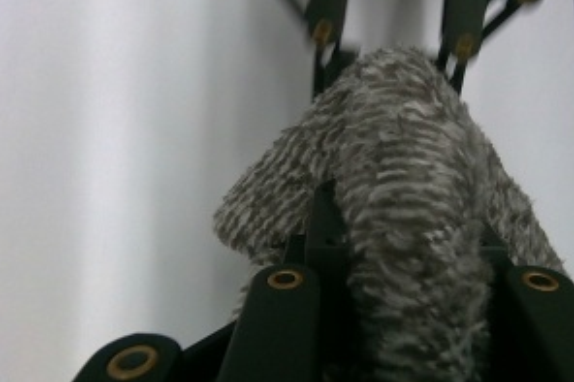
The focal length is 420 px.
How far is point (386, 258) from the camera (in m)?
0.070
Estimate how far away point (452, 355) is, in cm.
6.5
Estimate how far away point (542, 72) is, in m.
0.196
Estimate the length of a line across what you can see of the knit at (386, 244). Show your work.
Physical size ~ 6.3 cm
Edge pixels: (301, 119), (479, 380)
Apparent size = sqrt((479 - 301)**2 + (380 - 119)**2) = 316 px
